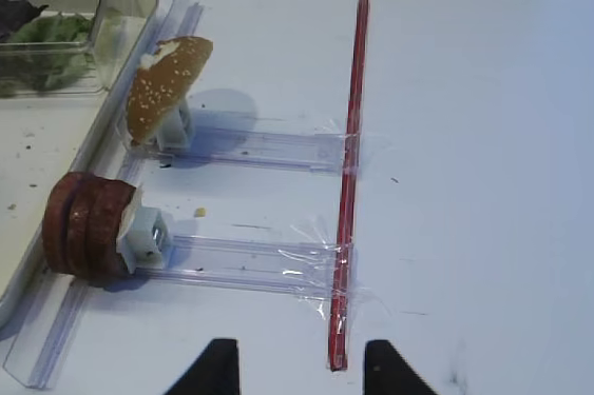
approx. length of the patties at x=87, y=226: 63 millimeters
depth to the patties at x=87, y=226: 293 millimeters
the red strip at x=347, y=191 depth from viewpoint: 381 millimeters
